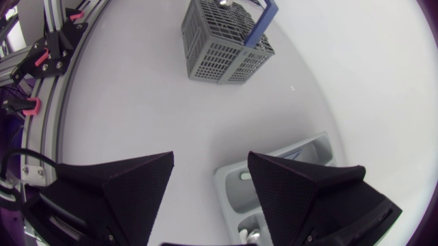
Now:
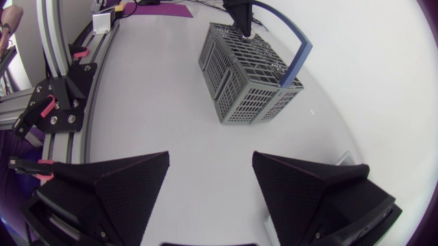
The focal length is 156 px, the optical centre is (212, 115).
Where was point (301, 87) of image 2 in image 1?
[271, 51]
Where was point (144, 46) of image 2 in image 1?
[134, 11]
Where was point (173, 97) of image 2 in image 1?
[149, 53]
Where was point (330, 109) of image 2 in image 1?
[314, 92]
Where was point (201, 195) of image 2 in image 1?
[156, 138]
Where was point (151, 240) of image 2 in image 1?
hidden
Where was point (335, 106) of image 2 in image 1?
[322, 91]
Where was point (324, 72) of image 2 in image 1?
[314, 55]
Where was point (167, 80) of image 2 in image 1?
[147, 39]
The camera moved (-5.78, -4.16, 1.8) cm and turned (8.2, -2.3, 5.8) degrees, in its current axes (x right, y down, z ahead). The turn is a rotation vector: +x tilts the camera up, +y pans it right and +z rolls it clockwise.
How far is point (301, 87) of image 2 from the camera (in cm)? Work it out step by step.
Match in image 1: (271, 51)
Lens distortion: too large to triangulate
Depth by eye ≈ 26.7 cm
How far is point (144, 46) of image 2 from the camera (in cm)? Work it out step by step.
Match in image 1: (134, 11)
Lens distortion: too large to triangulate
Depth by eye ≈ 38.9 cm
